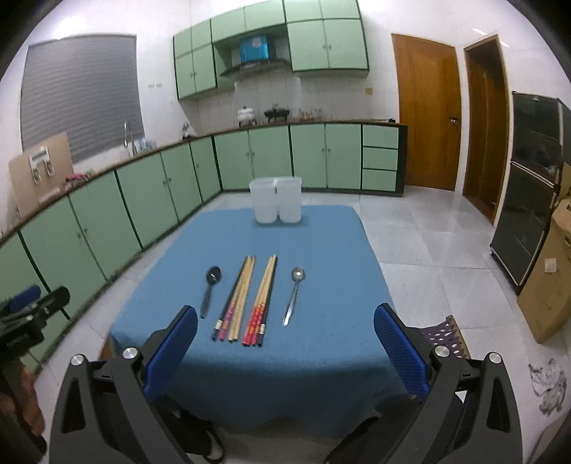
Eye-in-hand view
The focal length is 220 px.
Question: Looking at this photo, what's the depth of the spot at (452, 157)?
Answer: 206.3 centimetres

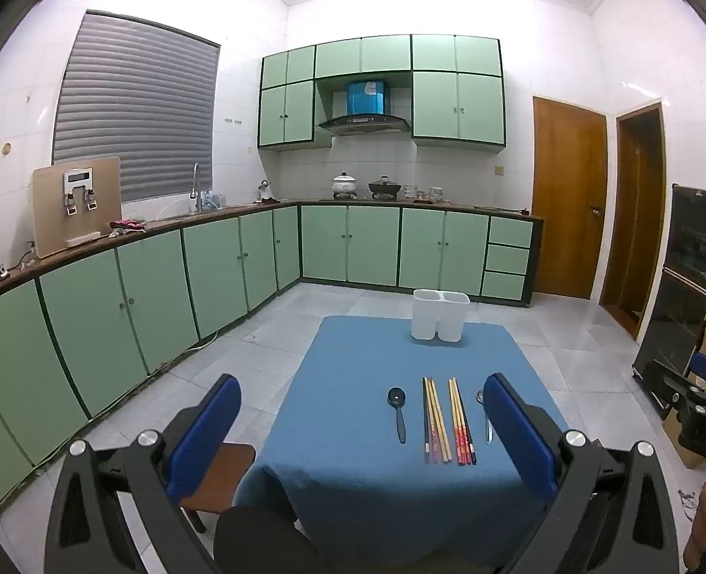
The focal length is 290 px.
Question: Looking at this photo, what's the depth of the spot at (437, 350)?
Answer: 72.7 centimetres

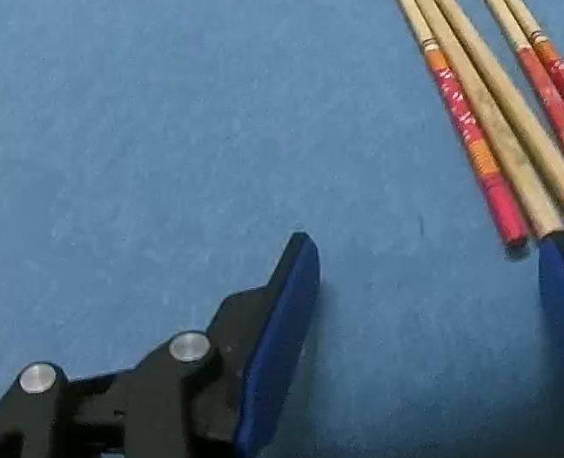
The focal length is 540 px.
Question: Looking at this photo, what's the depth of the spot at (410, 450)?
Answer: 10.7 centimetres

